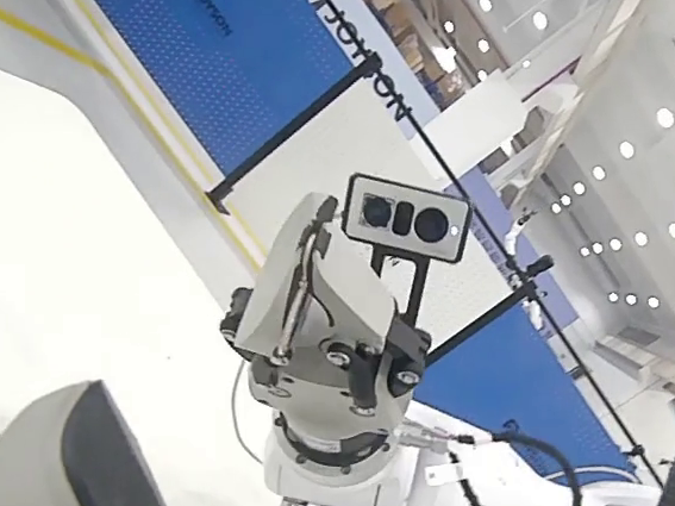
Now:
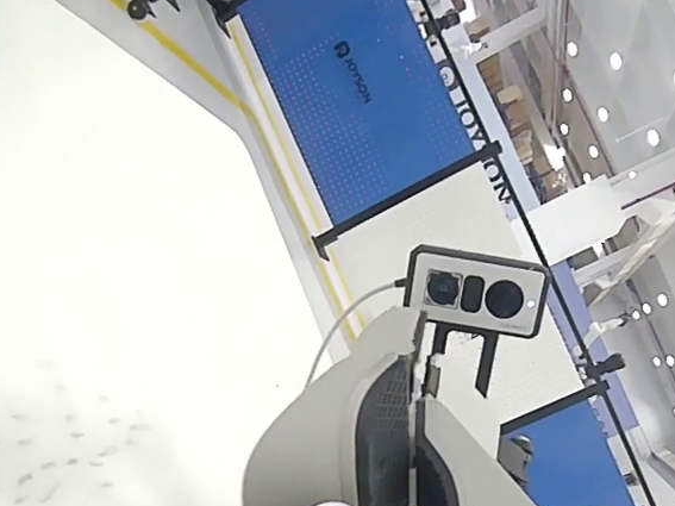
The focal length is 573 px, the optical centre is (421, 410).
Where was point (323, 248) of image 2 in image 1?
[219, 202]
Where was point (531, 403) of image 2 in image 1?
[462, 321]
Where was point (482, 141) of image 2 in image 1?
[360, 55]
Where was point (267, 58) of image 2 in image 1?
[109, 6]
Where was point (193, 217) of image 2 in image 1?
[30, 199]
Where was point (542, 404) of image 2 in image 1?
[473, 319]
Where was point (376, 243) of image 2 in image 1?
[274, 186]
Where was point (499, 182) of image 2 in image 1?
[390, 98]
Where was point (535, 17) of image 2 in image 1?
out of view
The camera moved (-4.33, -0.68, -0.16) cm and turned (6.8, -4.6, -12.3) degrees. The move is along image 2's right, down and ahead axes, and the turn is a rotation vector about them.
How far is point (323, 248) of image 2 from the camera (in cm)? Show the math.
Same point in image 1: (219, 202)
Lens distortion: small
Without the rotation = (219, 202) rotated by (-6.8, 4.6, 12.3) degrees = (314, 248)
Disparity in x = 314 - 323 = -9 px, too small to triangulate
Estimated depth ≈ 321.9 cm
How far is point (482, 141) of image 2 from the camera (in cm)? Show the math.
Same point in image 1: (360, 55)
Lens distortion: too large to triangulate
Estimated depth ≈ 299.1 cm
